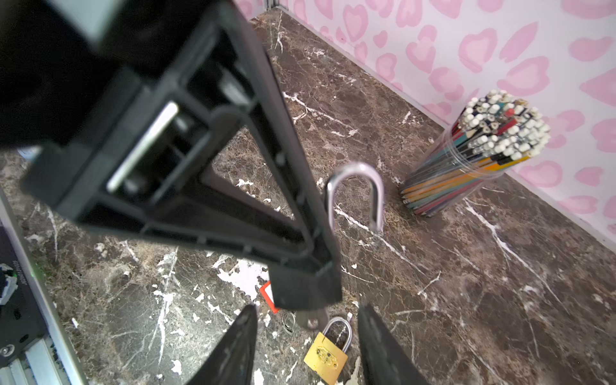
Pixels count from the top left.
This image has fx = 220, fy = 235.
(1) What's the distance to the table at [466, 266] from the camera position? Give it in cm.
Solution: ~35.4 cm.
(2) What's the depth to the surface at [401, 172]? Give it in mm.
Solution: ~419 mm.
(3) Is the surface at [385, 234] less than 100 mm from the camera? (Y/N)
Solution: N.
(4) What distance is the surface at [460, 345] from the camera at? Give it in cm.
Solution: ~31.0 cm.
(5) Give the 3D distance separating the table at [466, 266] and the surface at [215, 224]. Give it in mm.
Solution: ~420 mm.
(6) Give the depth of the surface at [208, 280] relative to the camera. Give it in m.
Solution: ~0.329 m.
